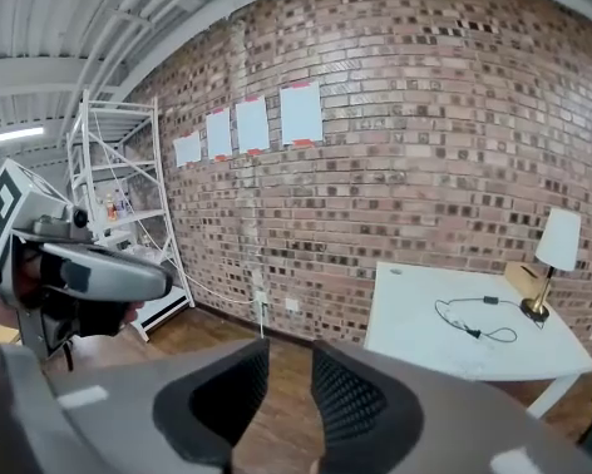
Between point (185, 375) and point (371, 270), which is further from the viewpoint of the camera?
point (371, 270)

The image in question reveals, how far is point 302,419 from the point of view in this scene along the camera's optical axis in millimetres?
757

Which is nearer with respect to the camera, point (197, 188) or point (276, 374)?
point (276, 374)

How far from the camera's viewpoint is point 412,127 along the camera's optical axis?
67.9 centimetres

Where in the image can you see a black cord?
[473,332]

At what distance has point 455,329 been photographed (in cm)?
42.4

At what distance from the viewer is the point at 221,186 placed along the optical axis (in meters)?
1.18

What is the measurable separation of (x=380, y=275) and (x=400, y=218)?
0.916 feet

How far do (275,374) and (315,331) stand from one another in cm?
39.3

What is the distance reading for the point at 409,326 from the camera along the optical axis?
471 millimetres

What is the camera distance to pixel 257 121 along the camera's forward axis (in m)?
0.95

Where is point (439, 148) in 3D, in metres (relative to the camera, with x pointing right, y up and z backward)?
(0.608, 0.383, -0.656)

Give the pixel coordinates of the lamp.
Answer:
(555, 247)

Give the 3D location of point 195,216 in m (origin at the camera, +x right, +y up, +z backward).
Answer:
(-0.784, 0.167, -1.365)

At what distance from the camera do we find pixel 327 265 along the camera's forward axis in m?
1.03

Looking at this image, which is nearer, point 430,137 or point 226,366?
point 226,366

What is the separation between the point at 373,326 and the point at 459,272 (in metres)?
0.61

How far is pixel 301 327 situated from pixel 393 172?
1116 mm

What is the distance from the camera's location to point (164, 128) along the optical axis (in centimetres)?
125.6
